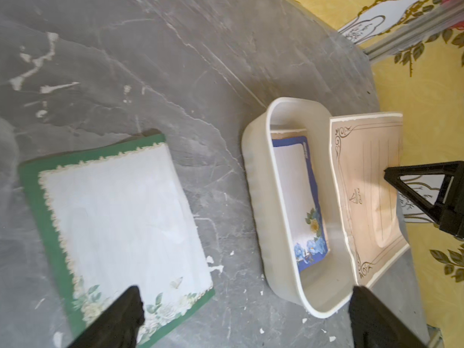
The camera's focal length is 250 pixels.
The distance between the lens and the blue-bordered sheet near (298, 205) is 36.1 cm.
For the fingers to line up with the blue-bordered sheet, the hand should shift 7.9 cm right.
